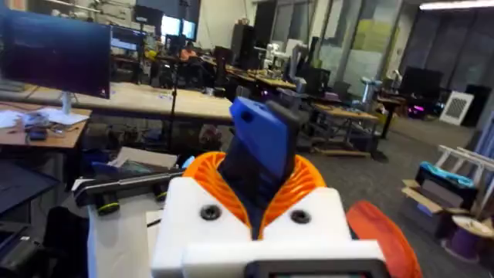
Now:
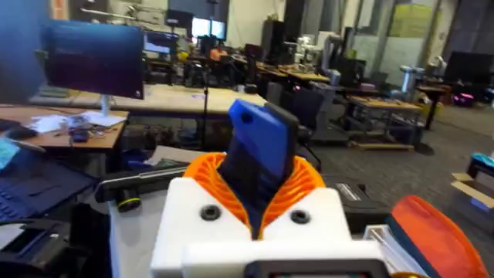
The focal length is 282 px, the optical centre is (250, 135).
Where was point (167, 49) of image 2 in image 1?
[134, 46]
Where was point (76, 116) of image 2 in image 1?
[34, 113]
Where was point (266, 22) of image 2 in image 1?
[237, 25]
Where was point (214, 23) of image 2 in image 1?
[184, 23]
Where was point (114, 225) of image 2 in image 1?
[93, 228]
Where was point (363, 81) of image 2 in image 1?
[327, 90]
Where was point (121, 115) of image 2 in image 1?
[83, 113]
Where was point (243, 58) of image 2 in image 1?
[212, 60]
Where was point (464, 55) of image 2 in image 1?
[417, 70]
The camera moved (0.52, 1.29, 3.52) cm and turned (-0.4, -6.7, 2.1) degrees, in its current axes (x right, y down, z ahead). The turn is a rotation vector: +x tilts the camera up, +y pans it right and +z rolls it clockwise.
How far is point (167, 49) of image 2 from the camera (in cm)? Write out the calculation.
In image 1: (134, 46)
Lens distortion: small
Without the rotation = (134, 46) rotated by (0.4, 6.7, -2.1) degrees = (168, 51)
Shift in y = 51 - 49 = 2 px, too small to triangulate
Estimated depth: about 419.3 cm
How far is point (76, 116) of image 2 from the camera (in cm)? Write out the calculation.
In image 1: (34, 113)
Lens distortion: small
Without the rotation = (34, 113) rotated by (0.4, 6.7, -2.1) degrees = (82, 120)
Shift in x = 82 - 76 = 6 px, too small to triangulate
Estimated depth: about 145.0 cm
